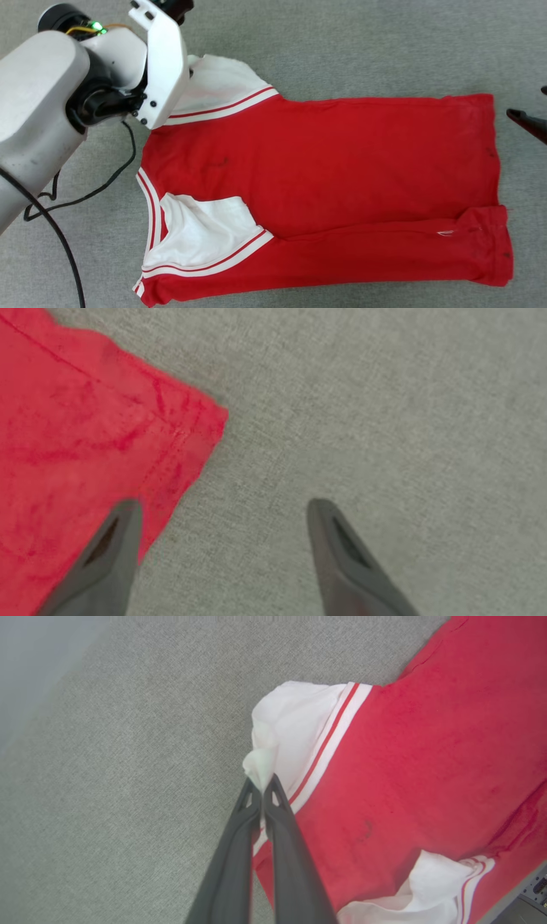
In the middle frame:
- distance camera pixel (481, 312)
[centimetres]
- 20.9 cm.
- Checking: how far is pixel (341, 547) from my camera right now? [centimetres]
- 8.9 cm.
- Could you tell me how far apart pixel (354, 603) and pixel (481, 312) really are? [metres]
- 0.180 m.
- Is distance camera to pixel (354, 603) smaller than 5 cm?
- Nope.
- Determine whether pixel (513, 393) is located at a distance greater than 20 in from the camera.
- Nope.
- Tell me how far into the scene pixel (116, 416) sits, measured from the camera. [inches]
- 6.1 in.
